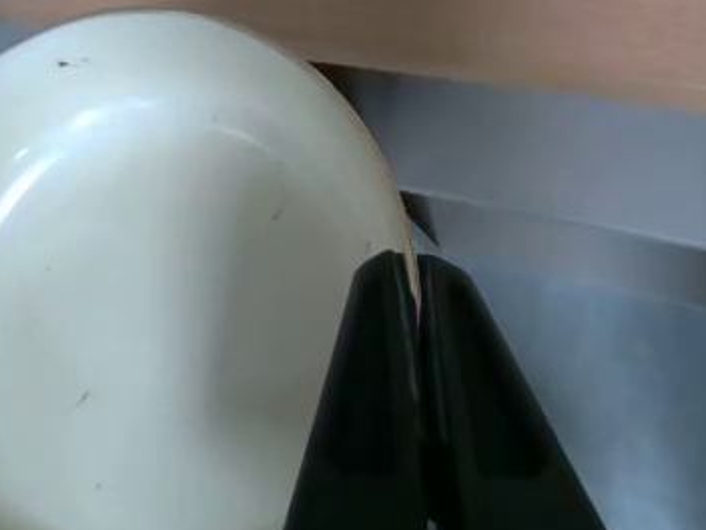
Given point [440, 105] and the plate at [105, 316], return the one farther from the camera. Point [440, 105], by depth.
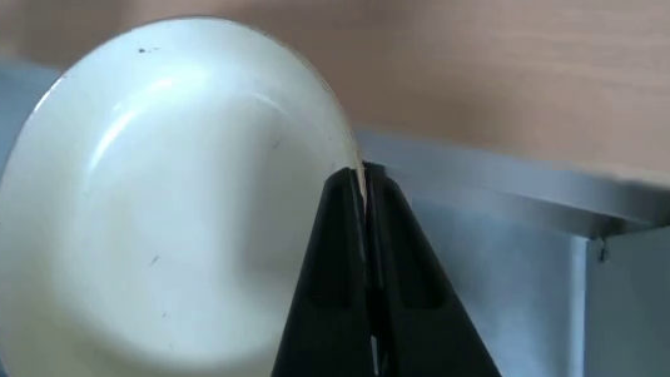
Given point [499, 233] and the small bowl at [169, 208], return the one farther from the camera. Point [499, 233], by depth.
